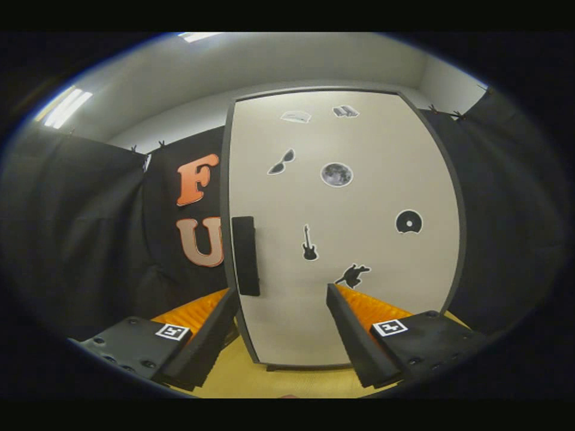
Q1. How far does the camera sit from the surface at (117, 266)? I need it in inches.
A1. 33.7 in

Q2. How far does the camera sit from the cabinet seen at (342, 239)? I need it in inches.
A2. 11.2 in

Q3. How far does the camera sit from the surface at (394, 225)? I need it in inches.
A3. 10.6 in

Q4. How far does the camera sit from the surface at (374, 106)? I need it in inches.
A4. 12.0 in

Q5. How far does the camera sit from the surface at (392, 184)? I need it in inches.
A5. 11.0 in

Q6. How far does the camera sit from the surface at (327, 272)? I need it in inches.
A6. 11.1 in

